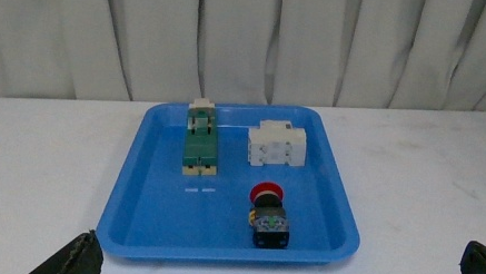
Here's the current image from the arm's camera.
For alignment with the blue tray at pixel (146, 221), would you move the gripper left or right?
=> left
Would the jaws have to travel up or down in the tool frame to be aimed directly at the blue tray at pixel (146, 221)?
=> down
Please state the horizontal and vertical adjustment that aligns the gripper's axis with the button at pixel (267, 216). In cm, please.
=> right: 2.7, then down: 22.4
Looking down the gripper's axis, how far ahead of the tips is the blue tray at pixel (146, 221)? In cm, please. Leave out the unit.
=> 31.7
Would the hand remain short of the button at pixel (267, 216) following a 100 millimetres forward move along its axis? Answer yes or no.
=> yes
